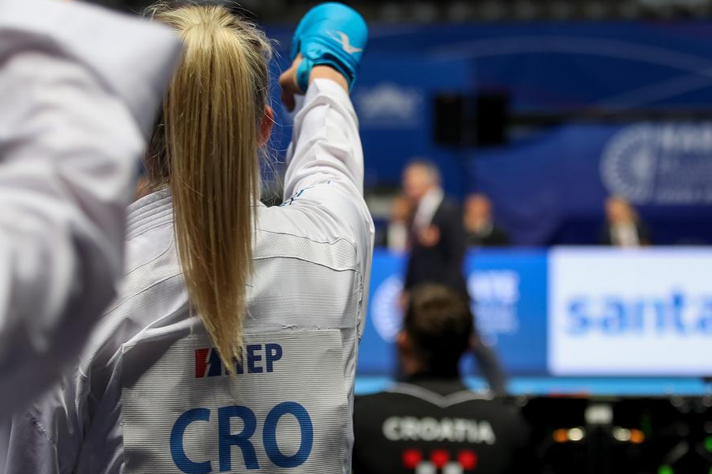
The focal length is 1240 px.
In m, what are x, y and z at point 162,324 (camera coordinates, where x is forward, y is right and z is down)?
(1.84, -0.29, 0.13)

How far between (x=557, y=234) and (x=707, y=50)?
3.05 m

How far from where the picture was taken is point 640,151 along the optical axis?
16.2 metres

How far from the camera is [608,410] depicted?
15.7ft

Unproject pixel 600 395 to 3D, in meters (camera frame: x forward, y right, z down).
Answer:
(4.89, 0.96, 0.62)

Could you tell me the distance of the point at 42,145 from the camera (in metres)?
0.98

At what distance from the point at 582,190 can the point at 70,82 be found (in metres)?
15.7

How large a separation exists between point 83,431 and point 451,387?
239 centimetres

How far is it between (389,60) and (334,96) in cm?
1403

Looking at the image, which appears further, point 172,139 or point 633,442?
point 633,442

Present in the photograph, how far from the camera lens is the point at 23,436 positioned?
1791 millimetres

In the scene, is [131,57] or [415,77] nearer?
[131,57]

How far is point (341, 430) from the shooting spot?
1.92 meters

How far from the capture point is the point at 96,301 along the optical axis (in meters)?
0.98

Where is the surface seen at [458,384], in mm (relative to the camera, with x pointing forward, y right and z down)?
(4126, 341, 491)

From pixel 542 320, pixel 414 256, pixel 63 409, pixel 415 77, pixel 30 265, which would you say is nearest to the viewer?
pixel 30 265

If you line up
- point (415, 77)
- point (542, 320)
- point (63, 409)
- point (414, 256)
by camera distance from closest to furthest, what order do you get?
point (63, 409) < point (414, 256) < point (542, 320) < point (415, 77)

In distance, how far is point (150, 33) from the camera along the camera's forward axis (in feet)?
3.44

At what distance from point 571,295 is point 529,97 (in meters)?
5.75

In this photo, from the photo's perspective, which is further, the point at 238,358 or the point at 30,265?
the point at 238,358

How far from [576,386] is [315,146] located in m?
9.81

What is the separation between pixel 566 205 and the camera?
645 inches

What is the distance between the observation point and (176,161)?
185 cm
